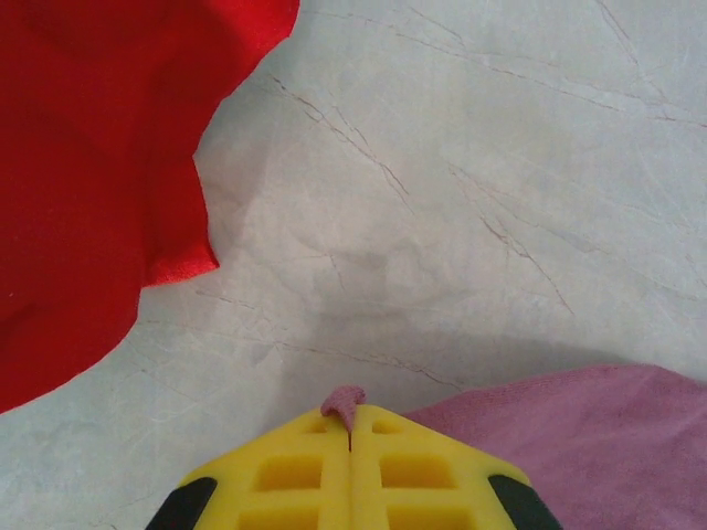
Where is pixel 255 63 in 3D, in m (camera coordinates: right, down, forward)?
(-0.028, -0.062, 0.131)

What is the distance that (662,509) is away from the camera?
16.7 cm

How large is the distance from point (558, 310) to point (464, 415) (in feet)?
0.18

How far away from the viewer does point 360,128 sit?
0.566ft

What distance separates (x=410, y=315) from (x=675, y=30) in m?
0.16

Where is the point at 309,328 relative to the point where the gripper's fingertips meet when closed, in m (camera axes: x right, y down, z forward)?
(-0.015, -0.011, 0.077)

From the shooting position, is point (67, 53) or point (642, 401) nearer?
point (67, 53)

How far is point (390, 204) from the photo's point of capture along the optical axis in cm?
17.1

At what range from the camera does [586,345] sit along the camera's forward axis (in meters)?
0.17

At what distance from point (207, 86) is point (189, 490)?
0.11 m

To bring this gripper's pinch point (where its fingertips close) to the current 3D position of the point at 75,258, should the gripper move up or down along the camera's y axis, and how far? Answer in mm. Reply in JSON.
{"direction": "up", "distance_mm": 37}

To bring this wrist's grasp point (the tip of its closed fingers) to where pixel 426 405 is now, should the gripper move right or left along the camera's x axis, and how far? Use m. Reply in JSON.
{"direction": "right", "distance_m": 0.030}

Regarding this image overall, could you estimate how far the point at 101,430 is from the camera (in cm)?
16.8

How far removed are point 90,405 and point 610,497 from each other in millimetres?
206

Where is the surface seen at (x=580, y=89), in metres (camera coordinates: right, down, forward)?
(0.094, -0.071, 0.173)

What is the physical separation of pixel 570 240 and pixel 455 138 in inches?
2.39

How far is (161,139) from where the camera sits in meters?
0.15

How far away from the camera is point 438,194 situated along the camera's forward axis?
17.2cm

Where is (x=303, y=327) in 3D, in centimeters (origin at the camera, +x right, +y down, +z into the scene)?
(-1.7, 2.4, 16.9)

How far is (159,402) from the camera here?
0.17 meters

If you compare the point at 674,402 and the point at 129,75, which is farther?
the point at 674,402

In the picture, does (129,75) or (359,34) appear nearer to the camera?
(129,75)

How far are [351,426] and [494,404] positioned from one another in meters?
0.10

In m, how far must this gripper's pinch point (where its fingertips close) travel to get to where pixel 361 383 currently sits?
0.08

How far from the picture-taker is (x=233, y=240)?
17.1 cm
